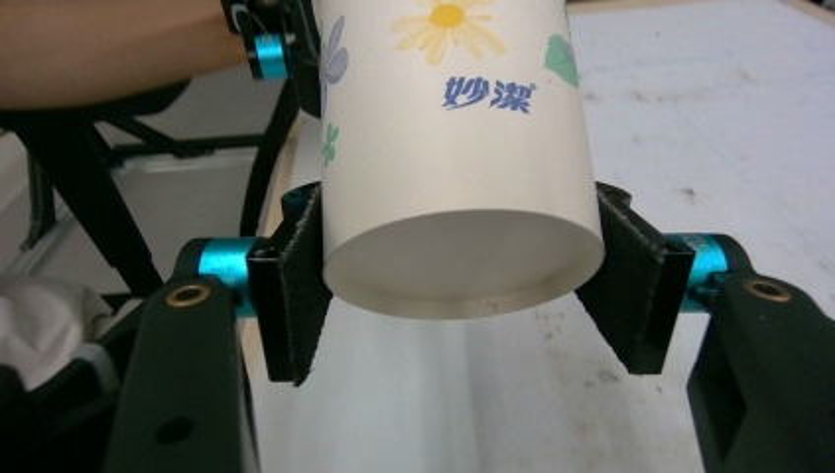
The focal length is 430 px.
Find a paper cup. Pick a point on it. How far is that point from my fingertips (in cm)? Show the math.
Where the fingertips would meet: at (450, 261), depth ≈ 11.2 cm
Paper cup: at (461, 223), depth ≈ 7.3 cm
Ahead = object depth - fingertip depth = 7.3 - 11.2 = -3.9 cm
Right of the fingertips ≈ -0.1 cm
Down from the fingertips ≈ -0.9 cm
Straight-line distance = sqrt(ahead^2 + right^2 + down^2) = sqrt((-3.9)^2 + (-0.1)^2 + (-0.9)^2) = 4.0 cm
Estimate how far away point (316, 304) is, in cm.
9.0
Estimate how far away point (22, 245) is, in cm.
126.5
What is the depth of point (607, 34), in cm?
44.1
